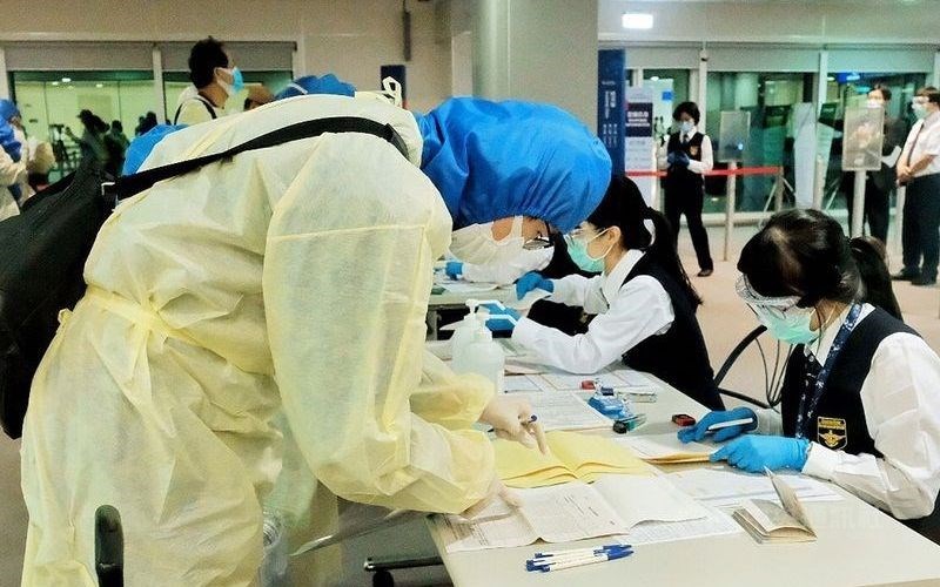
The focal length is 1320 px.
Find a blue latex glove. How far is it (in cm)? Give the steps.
Position in the image: (764, 453)
Edges: (709, 457), (805, 452)
Size in pixels = sqrt((805 - 709)^2 + (457 - 452)^2) = 96 px
Physical size: about 16.4 cm
Distance = focal length * physical size / size in pixels = 1320 * 16.4 / 96 = 225.5 cm
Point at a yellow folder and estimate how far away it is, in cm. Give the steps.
Position in the image: (564, 460)
Edges: (496, 463), (649, 465)
Size in pixels = sqrt((649 - 496)^2 + (465 - 463)^2) = 153 px
Physical size: about 25.6 cm
Distance = focal length * physical size / size in pixels = 1320 * 25.6 / 153 = 220.9 cm
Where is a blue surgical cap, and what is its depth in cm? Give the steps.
Position in the image: (514, 161)
Edges: (424, 142), (608, 182)
Size in pixels = sqrt((608 - 424)^2 + (182 - 142)^2) = 188 px
Physical size: about 28.1 cm
Distance = focal length * physical size / size in pixels = 1320 * 28.1 / 188 = 197.3 cm
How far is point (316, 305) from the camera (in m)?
1.68
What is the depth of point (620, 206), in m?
3.12
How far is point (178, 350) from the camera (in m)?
1.71
